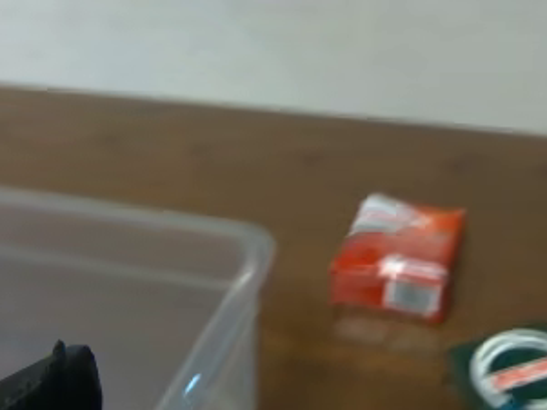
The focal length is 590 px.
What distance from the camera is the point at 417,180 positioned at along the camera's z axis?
498 mm

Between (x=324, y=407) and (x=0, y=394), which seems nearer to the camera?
(x=0, y=394)

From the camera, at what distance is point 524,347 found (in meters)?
0.29

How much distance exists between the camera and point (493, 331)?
33.9cm

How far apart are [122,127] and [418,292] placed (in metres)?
0.38

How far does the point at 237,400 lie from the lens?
280 millimetres

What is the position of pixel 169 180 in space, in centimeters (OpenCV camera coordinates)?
(-8.2, -2.1, 51.5)

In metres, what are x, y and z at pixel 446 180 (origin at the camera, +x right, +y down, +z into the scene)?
(0.150, -0.021, 0.495)

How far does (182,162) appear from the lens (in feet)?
1.78

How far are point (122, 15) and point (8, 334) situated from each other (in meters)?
0.39

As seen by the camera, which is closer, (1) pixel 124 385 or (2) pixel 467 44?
(1) pixel 124 385

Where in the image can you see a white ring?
(535,387)

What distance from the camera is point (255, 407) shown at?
0.31 metres

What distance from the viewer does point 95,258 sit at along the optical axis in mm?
419

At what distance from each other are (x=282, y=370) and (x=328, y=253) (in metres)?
0.11

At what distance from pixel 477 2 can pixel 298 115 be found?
0.701 feet

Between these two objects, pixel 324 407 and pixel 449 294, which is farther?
pixel 449 294

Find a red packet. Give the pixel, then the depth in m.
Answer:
(397, 256), 0.353 m

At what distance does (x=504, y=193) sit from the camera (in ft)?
1.55
